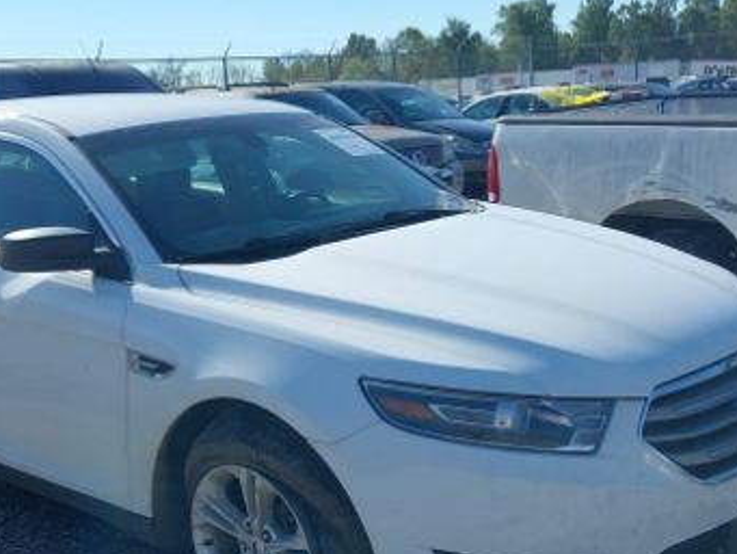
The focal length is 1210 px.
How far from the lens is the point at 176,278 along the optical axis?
12.8 feet

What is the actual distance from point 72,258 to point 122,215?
295 millimetres

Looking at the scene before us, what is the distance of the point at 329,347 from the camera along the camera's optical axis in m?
3.45

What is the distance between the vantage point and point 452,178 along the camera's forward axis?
1372 cm

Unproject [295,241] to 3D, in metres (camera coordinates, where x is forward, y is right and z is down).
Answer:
(4.23, -0.26, -0.12)

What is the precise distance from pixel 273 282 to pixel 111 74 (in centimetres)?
850

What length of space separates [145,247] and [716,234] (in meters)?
3.76

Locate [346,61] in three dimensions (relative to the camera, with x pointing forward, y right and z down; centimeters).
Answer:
(2973, -55, -520)

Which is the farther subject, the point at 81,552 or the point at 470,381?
the point at 81,552

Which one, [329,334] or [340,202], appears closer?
[329,334]

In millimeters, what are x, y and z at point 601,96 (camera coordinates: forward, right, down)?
(21813, 4055, -3138)

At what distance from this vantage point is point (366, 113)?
54.4ft

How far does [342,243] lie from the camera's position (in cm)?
418

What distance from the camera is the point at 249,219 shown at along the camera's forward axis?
4351 mm

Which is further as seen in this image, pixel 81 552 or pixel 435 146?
pixel 435 146

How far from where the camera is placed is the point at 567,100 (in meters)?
24.7

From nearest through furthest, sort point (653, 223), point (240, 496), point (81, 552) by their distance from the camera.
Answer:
point (240, 496)
point (81, 552)
point (653, 223)

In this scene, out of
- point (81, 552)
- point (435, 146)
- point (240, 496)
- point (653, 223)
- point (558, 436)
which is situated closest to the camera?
point (558, 436)

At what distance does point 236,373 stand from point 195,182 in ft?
3.68

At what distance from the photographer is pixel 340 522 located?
3425 millimetres

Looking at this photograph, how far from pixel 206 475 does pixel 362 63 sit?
29.7 meters

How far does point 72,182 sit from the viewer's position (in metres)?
4.30

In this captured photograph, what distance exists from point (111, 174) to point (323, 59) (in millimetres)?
22833
